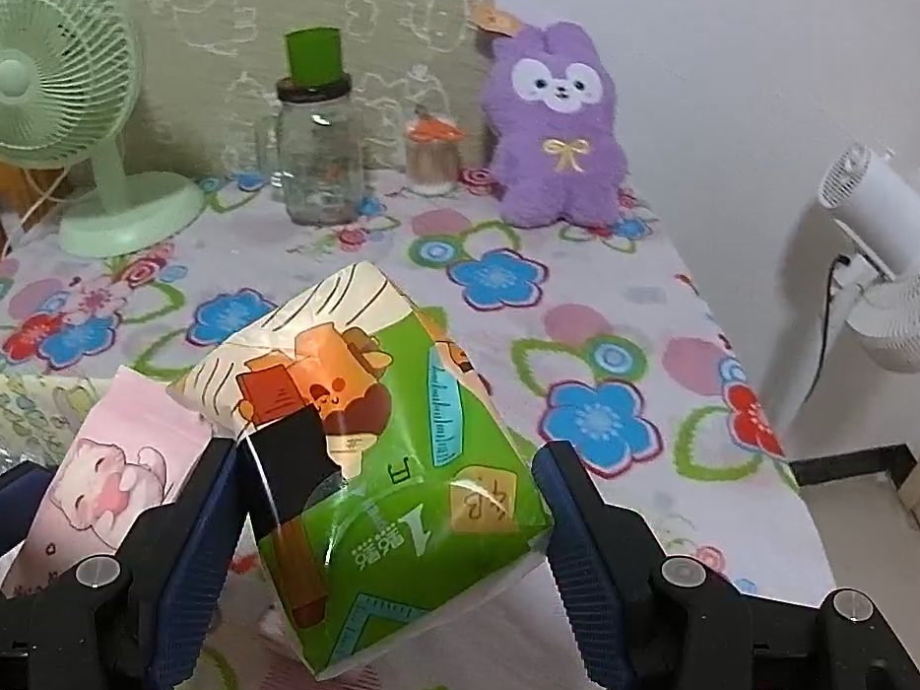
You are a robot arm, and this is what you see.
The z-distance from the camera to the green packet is 4.0 inches.
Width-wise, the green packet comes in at 1.8 inches.
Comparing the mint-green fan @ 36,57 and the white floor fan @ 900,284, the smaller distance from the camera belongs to the mint-green fan.
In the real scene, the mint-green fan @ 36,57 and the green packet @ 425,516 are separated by 19.1 inches, point to point.
